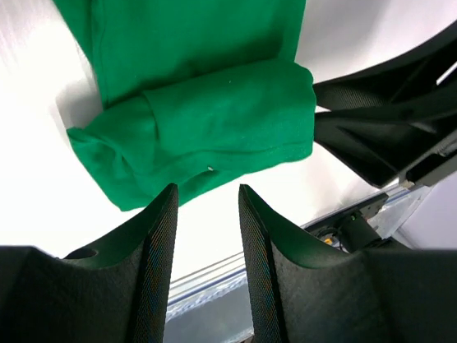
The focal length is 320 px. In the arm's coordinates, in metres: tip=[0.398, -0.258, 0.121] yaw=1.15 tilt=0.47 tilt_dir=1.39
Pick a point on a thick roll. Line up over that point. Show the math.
Thick roll: pixel (205, 137)
Going straight down, the gripper lands at: (145, 88)
Gap right in the picture ≈ 0.030 m
Gap up in the picture ≈ -0.035 m
Picture right, in the arm's axes = (cos(yaw), sin(yaw)) = (cos(1.15), sin(1.15)) = (0.408, 0.913)
Picture up, in the arm's axes = (-sin(yaw), cos(yaw)) = (-0.913, 0.408)
Move = gap right × picture right + gap up × picture up = 0.030 × (0.408, 0.913) + (-0.035) × (-0.913, 0.408) = (0.044, 0.013) m
Goal = tip + move = (0.398, -0.258) + (0.044, 0.013) = (0.442, -0.245) m
Length of the move = √(0.044² + 0.013²) = 0.046 m
Lined up before moving (within 0.02 m)? 0.046 ≥ 0.02, so no
